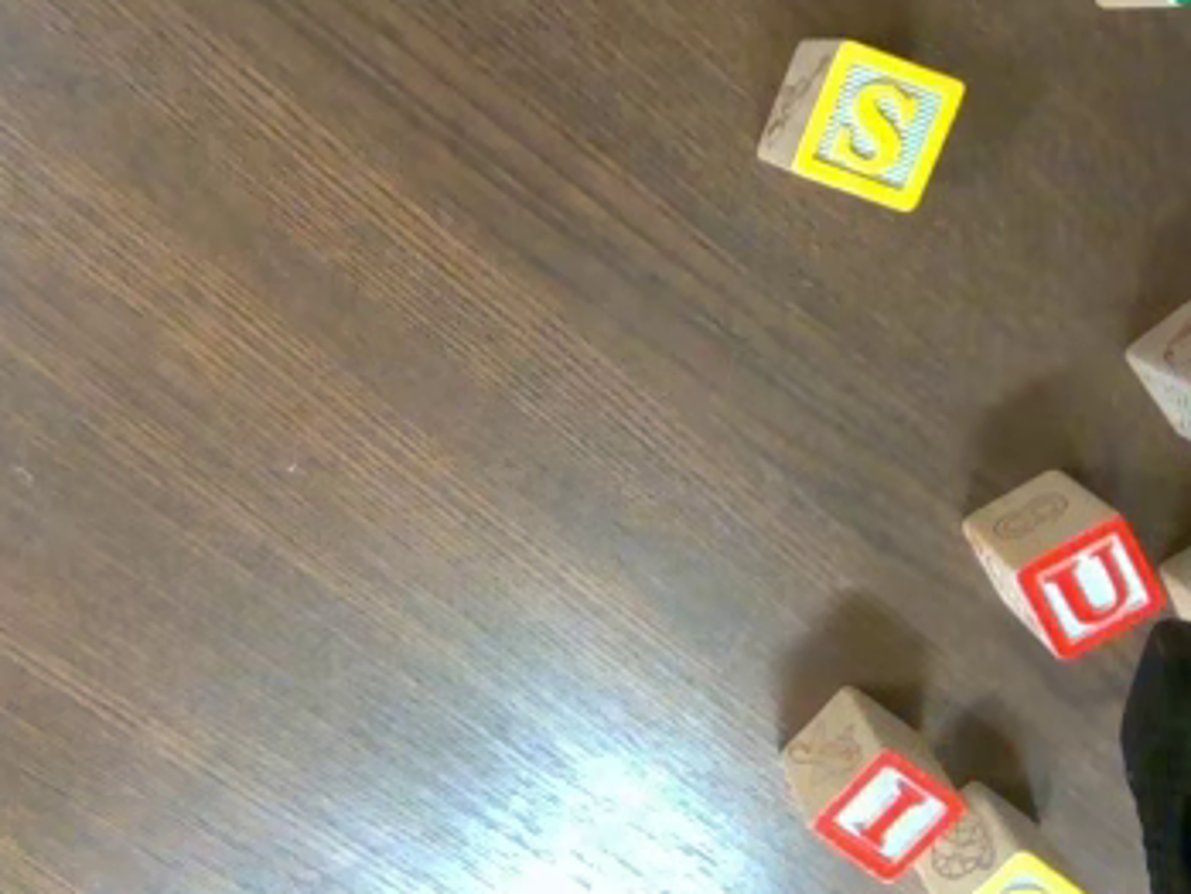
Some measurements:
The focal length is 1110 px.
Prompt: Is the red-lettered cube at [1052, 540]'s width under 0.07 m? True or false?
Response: True

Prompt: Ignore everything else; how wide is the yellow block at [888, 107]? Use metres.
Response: 0.029 m

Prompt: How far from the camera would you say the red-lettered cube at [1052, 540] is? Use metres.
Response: 0.272 m

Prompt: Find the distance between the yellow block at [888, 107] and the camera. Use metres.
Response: 0.240 m

